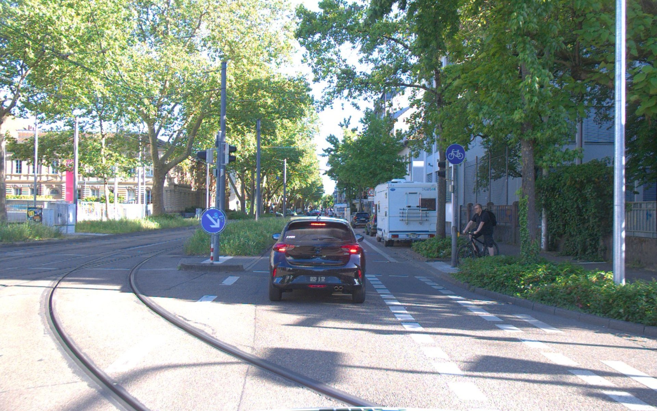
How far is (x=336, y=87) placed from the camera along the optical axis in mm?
23772

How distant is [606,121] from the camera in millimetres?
27466

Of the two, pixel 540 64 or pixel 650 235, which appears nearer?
pixel 540 64

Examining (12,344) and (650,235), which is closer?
(12,344)

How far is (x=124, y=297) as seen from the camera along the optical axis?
9751 mm

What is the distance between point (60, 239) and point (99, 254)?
7.42 metres

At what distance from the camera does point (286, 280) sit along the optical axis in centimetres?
885

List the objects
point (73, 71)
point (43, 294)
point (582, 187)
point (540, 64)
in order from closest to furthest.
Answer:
point (43, 294) < point (540, 64) < point (582, 187) < point (73, 71)

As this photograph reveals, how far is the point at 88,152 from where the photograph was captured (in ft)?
114

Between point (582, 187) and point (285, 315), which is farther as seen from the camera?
point (582, 187)

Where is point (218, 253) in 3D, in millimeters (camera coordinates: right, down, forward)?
(-3398, 1435, 16248)

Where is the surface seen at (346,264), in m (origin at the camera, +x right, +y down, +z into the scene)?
(0.20, 0.96, 8.92)

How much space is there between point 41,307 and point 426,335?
19.6 feet

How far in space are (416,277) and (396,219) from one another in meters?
10.0

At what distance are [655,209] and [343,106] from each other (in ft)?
38.5

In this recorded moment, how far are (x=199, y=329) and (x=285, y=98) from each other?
3944 centimetres

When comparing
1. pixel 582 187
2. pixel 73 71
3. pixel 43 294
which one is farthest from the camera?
pixel 73 71

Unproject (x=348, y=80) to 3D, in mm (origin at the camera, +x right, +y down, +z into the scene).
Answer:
(579, -4696, 22331)

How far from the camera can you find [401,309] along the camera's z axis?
929 centimetres

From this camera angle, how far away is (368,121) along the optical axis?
43.2 m

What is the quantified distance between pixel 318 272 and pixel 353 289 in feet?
2.04

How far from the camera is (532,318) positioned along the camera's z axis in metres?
8.78

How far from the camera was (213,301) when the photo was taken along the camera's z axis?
961 cm
